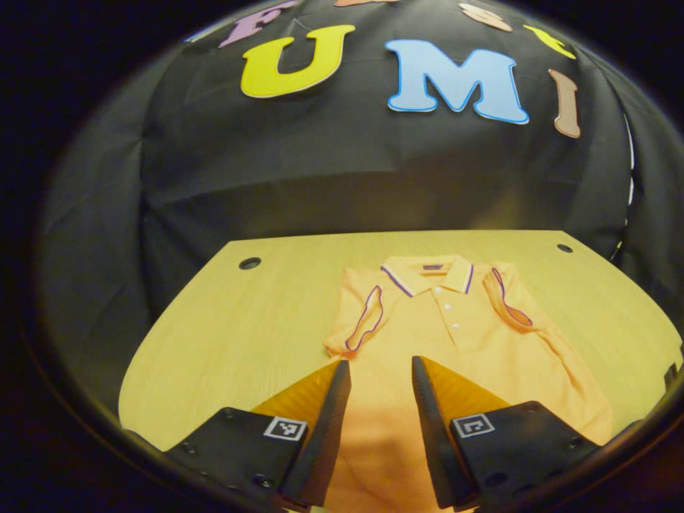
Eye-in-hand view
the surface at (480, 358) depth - 22.3 cm.
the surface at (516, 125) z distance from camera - 35.8 cm.
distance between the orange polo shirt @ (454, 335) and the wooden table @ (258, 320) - 30.0 cm.
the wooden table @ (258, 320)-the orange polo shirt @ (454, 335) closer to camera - The orange polo shirt.
